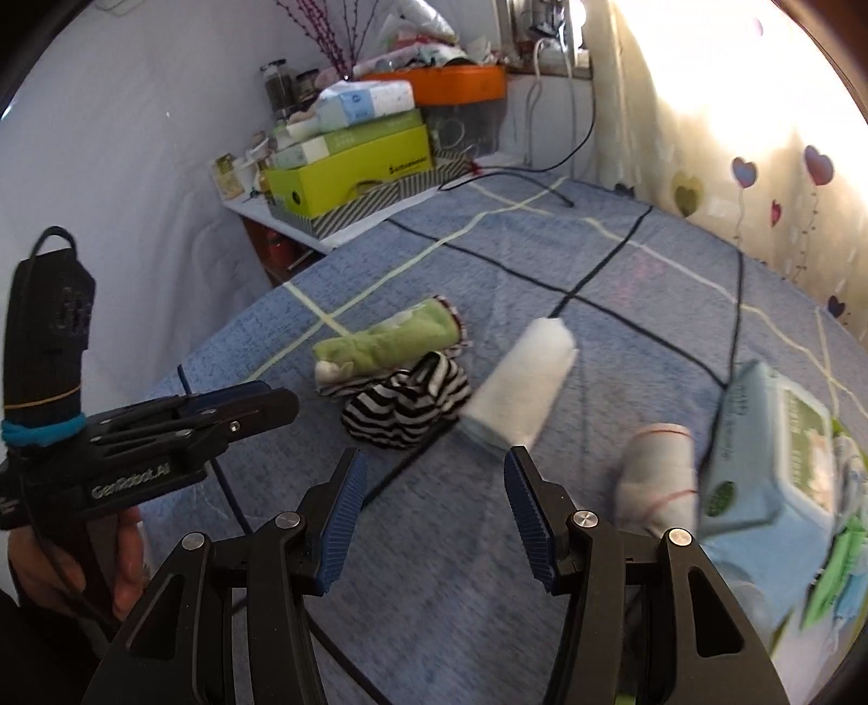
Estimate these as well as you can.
Operator: which way does the sock roll at (x=658, y=477) need to move to get to the lime-green box at (x=352, y=174)? left or right?
Robot: left
Operator: To reach the sock roll at (x=658, y=477), does the green roll at (x=391, y=340) need to go left or right, judging by the image?
Robot: right
Operator: What 3D move in camera directions (left/right, up/down, forward/back) takes the white roll at (x=521, y=390) to the position of the sock roll at (x=658, y=477)? Use centimetres. Use signs: + is right and up and forward.
Robot: [5.7, -4.1, -7.1]
